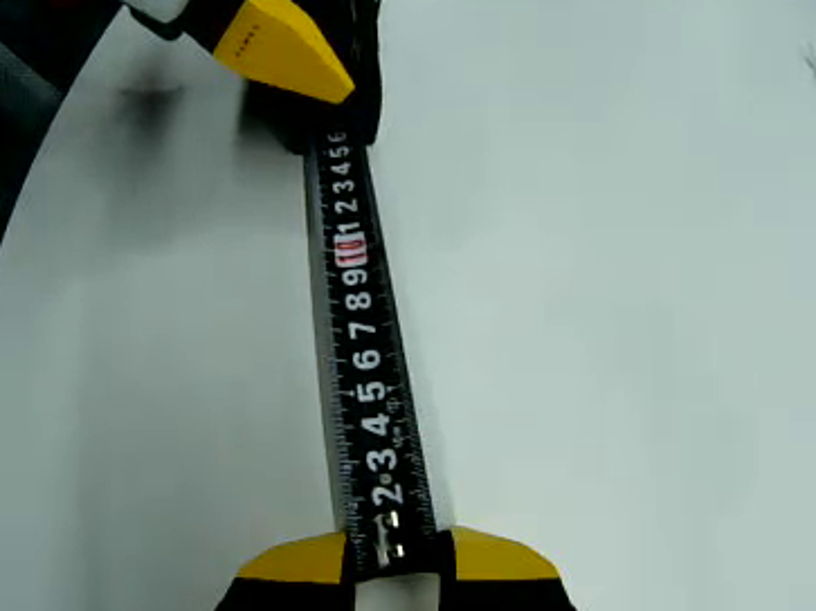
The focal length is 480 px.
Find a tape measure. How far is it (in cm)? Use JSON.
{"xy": [381, 475], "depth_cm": 11.1}
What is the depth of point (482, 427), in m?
0.137
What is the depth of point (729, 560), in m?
0.110
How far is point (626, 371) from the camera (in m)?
0.143
